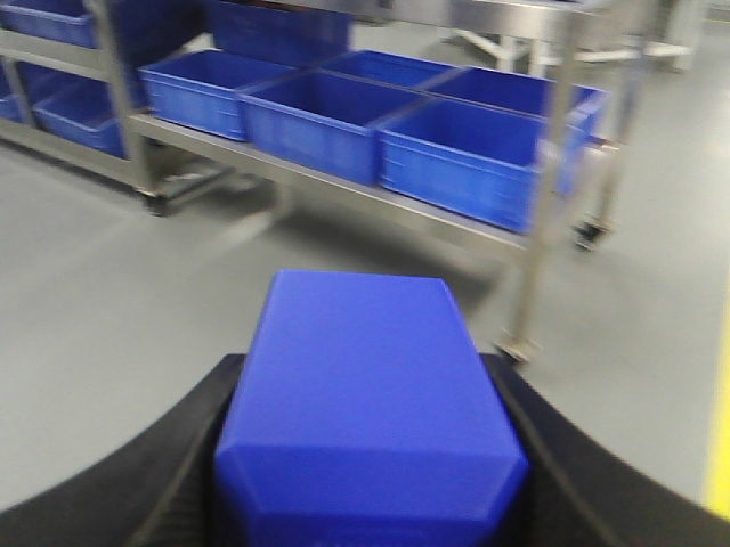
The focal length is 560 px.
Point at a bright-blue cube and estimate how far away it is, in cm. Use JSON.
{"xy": [368, 435], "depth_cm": 9.0}
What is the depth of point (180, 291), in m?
1.762
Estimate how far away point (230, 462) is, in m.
0.086
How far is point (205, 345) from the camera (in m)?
1.559
